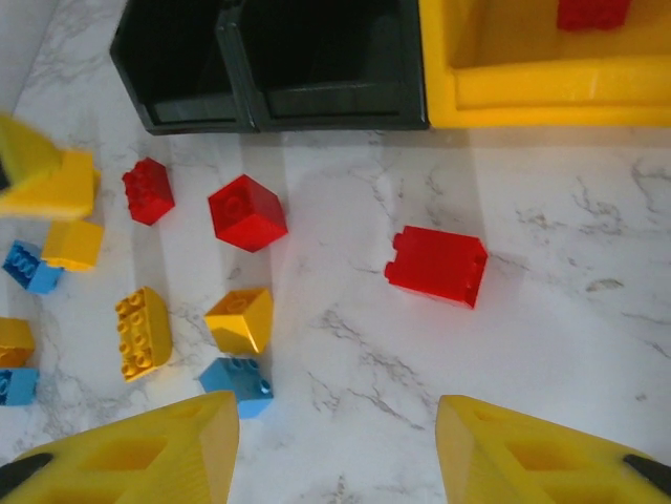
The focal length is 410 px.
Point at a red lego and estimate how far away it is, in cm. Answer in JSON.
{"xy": [441, 265], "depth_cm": 19.8}
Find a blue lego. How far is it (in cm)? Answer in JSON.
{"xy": [238, 375], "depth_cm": 24.4}
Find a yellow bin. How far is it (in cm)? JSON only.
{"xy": [501, 67], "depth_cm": 19.4}
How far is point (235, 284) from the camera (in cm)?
29.5
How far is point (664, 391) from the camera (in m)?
0.17
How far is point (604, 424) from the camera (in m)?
0.18
